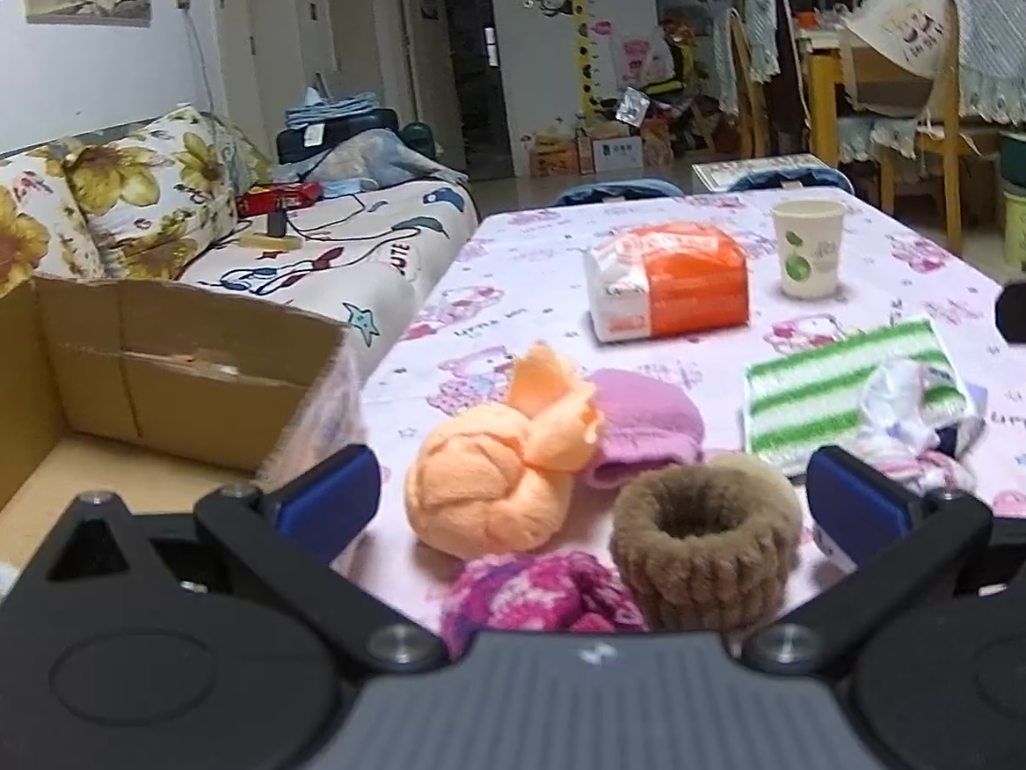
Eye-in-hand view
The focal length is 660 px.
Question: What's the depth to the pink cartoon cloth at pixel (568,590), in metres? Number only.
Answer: 0.197

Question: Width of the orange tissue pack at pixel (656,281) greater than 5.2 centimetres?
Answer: Yep

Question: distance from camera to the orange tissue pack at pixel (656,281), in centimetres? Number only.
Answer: 48.2

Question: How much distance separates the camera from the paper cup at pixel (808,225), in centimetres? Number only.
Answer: 51.8

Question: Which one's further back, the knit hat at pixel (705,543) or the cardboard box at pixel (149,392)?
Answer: cardboard box

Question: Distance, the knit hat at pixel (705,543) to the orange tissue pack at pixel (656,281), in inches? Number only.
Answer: 11.1

